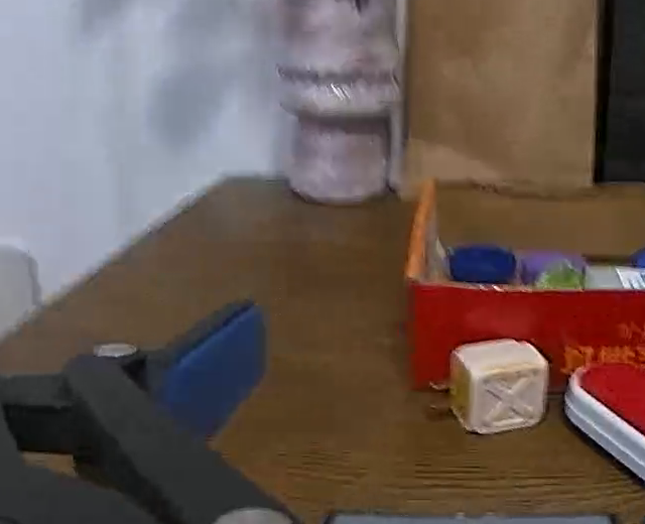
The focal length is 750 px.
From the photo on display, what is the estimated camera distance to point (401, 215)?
2.501 ft

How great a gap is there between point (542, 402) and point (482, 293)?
0.225 ft

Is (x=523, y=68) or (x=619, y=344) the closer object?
(x=619, y=344)

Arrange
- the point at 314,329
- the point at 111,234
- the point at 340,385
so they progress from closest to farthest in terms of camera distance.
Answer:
the point at 340,385, the point at 314,329, the point at 111,234

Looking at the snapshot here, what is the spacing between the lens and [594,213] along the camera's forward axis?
59.9cm

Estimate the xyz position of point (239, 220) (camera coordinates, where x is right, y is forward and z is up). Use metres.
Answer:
(-0.083, 0.747, 0.040)

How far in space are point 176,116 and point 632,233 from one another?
1.929 ft

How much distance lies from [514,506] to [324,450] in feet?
0.337

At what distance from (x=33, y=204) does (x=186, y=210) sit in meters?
0.399

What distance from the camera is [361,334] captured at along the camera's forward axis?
0.512m

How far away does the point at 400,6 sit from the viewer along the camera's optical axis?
80.9cm

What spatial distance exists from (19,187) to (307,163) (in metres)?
0.501

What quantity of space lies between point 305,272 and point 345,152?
0.696 ft

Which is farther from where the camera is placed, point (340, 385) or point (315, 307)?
point (315, 307)

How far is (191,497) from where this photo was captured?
0.239 ft

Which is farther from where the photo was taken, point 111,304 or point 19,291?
point 19,291

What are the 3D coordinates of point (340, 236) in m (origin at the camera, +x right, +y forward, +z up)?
(0.016, 0.697, 0.024)

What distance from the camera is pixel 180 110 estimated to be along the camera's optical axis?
3.077 ft

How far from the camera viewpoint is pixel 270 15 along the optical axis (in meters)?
0.865

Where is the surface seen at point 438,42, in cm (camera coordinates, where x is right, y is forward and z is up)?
(12.3, 77.7, 23.5)

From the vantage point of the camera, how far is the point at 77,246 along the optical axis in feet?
3.463

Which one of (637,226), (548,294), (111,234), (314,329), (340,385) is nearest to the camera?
(548,294)

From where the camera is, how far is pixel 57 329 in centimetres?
51.5
